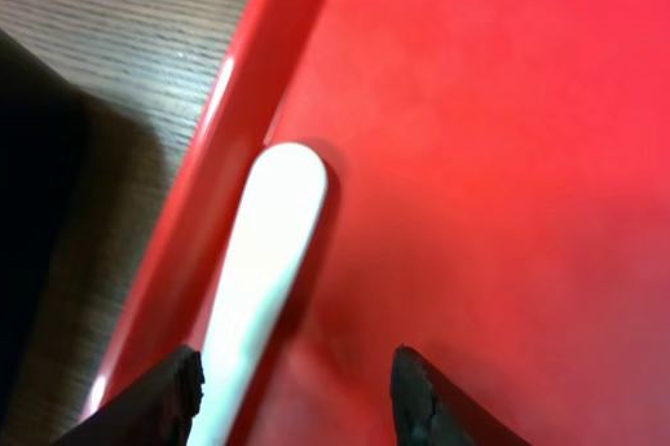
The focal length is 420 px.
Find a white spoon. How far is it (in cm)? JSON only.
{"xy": [285, 194], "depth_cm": 11.7}
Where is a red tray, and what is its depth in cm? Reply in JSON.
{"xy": [494, 101], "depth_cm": 11.1}
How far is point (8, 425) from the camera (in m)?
0.142
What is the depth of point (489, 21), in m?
0.113
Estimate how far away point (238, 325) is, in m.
0.116
